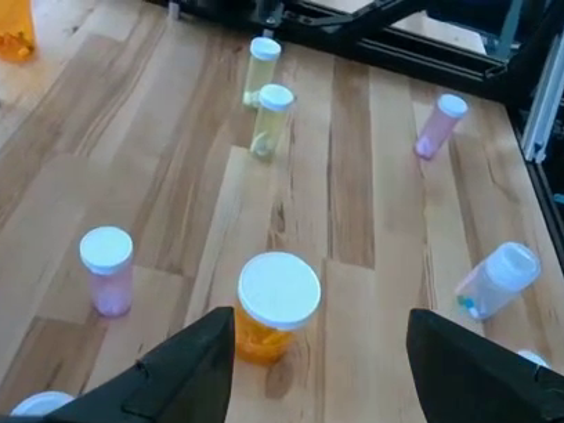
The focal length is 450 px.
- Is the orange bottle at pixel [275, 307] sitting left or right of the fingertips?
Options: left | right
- left
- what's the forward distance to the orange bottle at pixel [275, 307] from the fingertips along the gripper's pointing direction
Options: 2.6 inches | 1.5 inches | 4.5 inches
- 4.5 inches
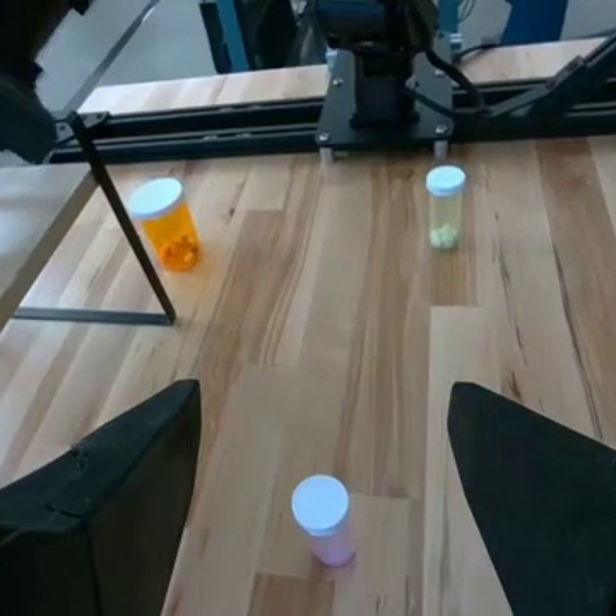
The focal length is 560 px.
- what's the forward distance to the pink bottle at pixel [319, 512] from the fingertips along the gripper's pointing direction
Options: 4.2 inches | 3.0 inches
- 4.2 inches
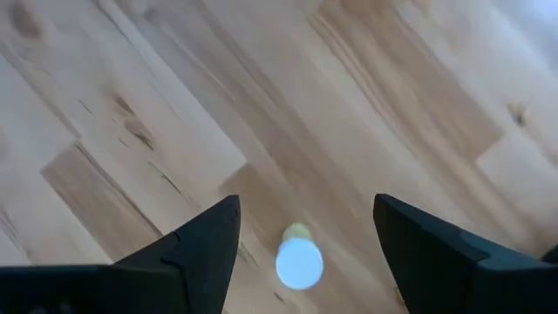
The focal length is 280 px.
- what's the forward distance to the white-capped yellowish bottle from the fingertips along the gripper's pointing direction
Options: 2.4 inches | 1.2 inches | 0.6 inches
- 1.2 inches
